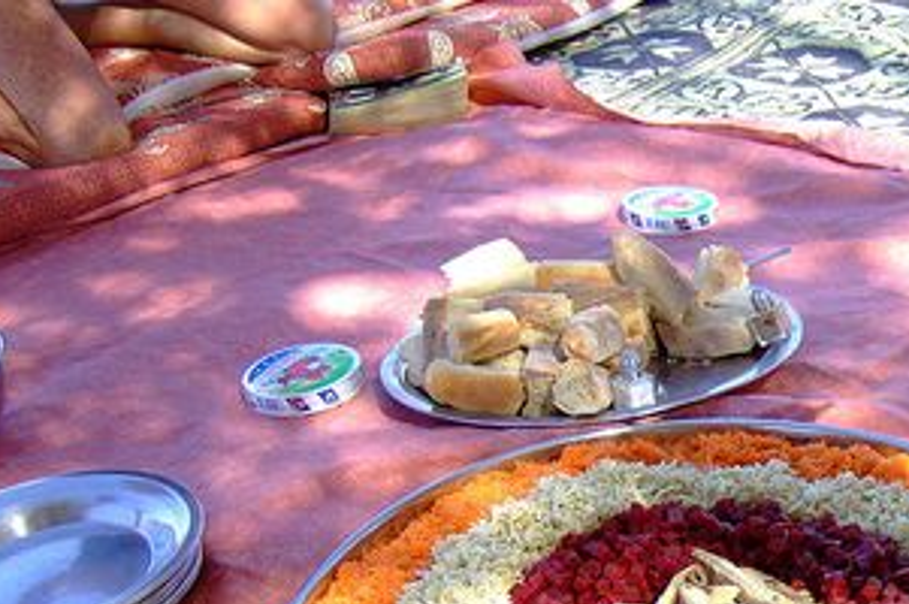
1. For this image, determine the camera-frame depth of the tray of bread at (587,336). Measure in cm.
About 173.9 cm.
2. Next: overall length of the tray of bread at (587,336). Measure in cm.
around 40.3 cm
